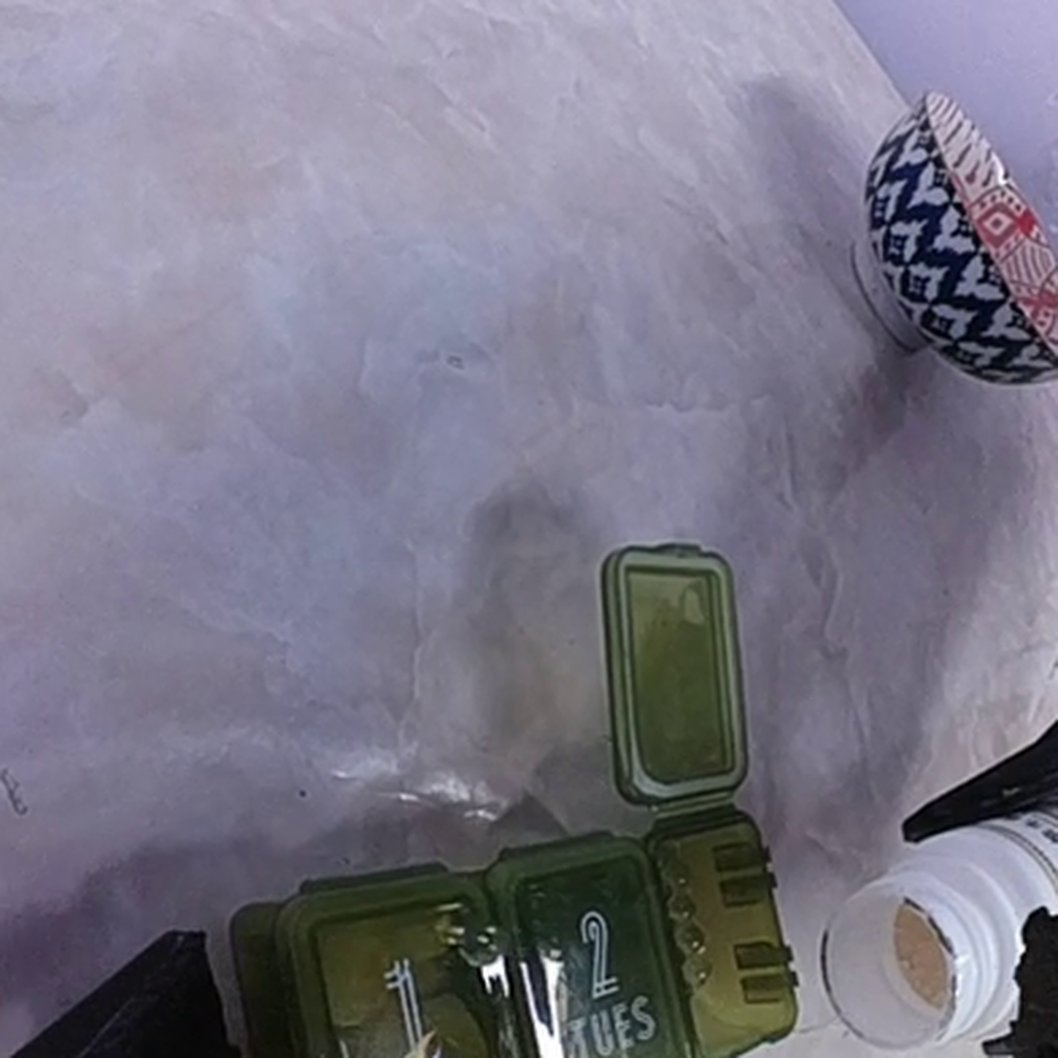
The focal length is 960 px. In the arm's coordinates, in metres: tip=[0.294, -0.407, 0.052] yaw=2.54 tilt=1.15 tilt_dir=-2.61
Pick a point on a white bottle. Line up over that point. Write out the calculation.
White bottle: at (919, 954)
Spot straight below the gripper: (509, 992)
Offset right in the picture ≈ 0.044 m
Offset up in the picture ≈ 0.003 m
Picture right, in the arm's axes = (cos(yaw), sin(yaw)) = (cos(2.54), sin(2.54)) = (-0.824, 0.566)
Picture up, in the arm's axes = (-sin(yaw), cos(yaw)) = (-0.566, -0.824)
Move = offset right × picture right + offset up × picture up = 0.044 × (-0.824, 0.566) + 0.003 × (-0.566, -0.824) = (-0.038, 0.022) m
New position = tip + move = (0.294, -0.407) + (-0.038, 0.022) = (0.256, -0.385) m
Length of the move = √((-0.038)² + 0.022²) = 0.044 m
Lined up before the move (within 0.02 m)? 0.044 ≥ 0.02, so no
